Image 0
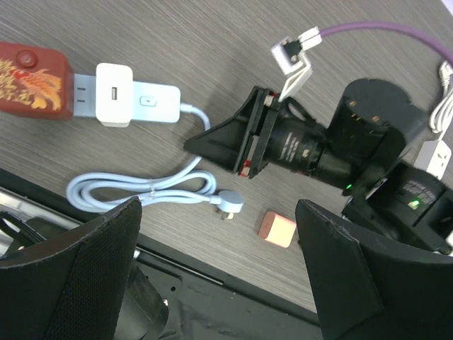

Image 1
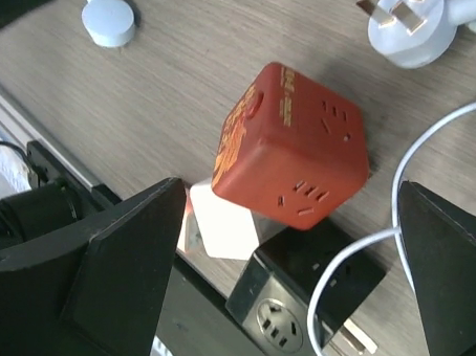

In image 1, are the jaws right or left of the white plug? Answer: Left
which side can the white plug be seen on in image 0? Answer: Left
